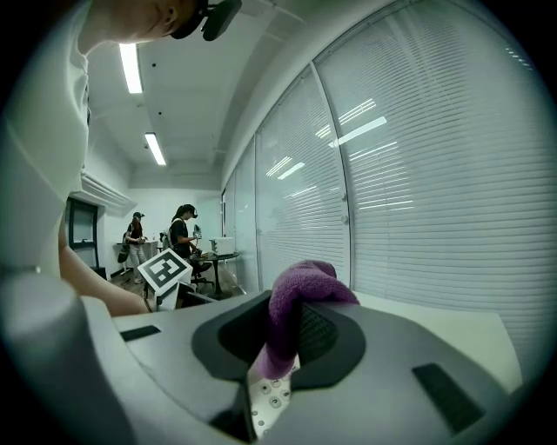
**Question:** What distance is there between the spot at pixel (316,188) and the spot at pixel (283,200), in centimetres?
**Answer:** ~35.1 centimetres

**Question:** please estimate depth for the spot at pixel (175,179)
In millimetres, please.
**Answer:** ~3434 millimetres

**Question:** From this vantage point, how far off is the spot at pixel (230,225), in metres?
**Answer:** ~2.908 metres

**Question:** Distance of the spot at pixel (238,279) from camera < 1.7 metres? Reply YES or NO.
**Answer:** NO

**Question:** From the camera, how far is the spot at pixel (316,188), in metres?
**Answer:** ~0.722 metres

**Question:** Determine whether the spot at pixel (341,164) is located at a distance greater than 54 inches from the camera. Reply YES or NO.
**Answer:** NO

